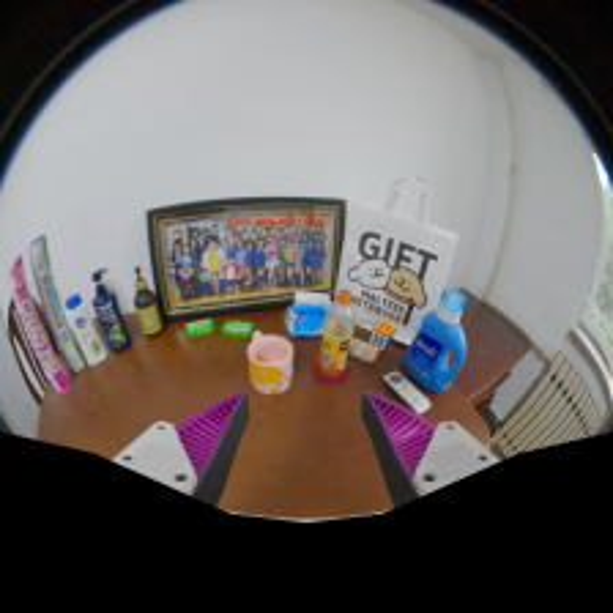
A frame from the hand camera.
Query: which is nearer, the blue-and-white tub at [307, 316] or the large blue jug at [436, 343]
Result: Going with the large blue jug.
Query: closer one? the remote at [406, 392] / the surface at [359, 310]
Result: The remote at [406, 392] is nearer the lens.
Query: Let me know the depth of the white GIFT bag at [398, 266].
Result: Estimated at 600 mm.
